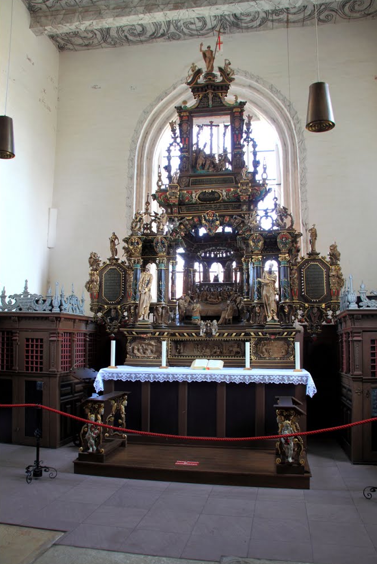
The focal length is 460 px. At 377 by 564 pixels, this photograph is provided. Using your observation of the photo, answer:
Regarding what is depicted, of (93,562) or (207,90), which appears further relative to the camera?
(207,90)

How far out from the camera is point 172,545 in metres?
4.04

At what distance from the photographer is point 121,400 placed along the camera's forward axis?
7385 mm

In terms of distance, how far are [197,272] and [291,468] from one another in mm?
4557

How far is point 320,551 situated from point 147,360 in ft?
16.4

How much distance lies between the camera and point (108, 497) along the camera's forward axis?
532 cm

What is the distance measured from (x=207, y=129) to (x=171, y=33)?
3.68 m

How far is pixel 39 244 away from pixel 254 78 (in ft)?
24.5

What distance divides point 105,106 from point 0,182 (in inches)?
171

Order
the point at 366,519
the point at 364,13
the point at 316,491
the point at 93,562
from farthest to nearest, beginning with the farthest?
the point at 364,13 > the point at 316,491 > the point at 366,519 > the point at 93,562

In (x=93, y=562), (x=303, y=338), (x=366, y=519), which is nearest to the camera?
(x=93, y=562)

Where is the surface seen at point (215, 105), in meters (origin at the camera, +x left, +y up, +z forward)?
(-0.53, 3.47, 9.10)

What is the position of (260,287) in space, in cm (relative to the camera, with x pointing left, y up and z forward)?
(-129, -11, 835)

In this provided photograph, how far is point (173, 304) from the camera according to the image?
8899 mm

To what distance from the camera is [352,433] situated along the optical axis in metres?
6.89

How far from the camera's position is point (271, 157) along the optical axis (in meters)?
13.1

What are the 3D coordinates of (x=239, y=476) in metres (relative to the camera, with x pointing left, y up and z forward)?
(-0.64, -2.45, 5.84)

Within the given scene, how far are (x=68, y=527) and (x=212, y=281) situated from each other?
5.62 metres

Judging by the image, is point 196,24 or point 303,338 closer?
point 303,338

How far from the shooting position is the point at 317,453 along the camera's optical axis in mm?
7570

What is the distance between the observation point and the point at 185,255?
9.43m

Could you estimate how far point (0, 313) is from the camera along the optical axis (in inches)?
333

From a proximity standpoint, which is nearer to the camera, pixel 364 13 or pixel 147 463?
pixel 147 463
